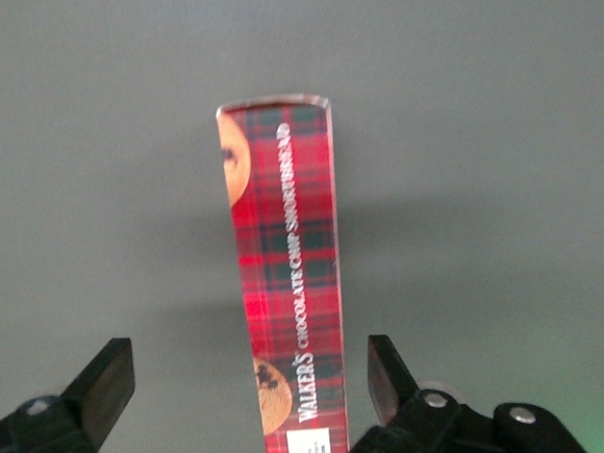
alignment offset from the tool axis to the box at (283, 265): right 1.5 centimetres / up 2.6 centimetres
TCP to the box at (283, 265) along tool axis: 1.5 centimetres
